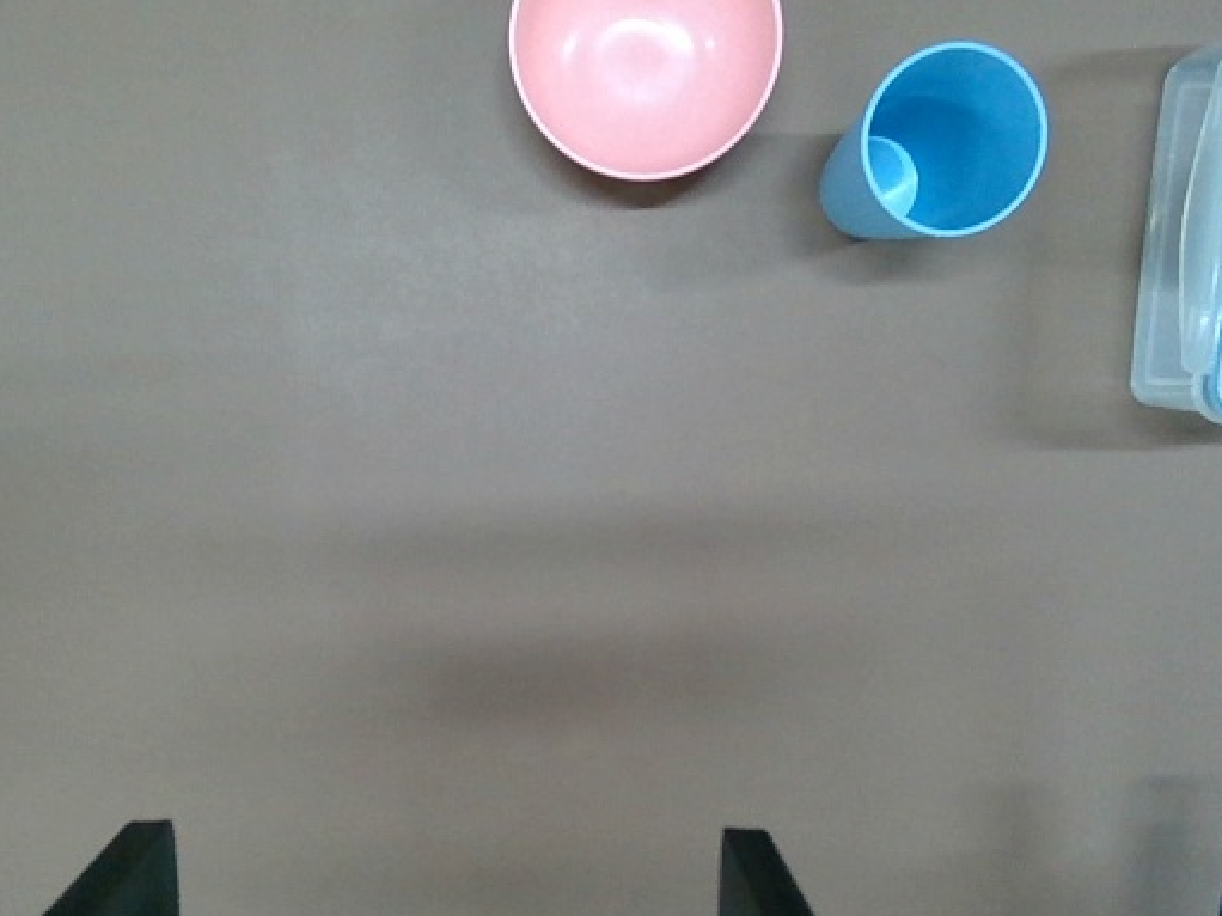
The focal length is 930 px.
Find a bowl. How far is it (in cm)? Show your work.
Pixel: (646, 34)
Edges: (510, 57), (780, 57)
Size in the image = 780 - 510 = 270 px
True size: about 13.6 cm
Depth = focal length * true size / size in the image = 930 * 13.6 / 270 = 46.8 cm
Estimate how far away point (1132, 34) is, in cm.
50.0
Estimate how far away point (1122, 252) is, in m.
0.517
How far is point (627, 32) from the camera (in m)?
0.490
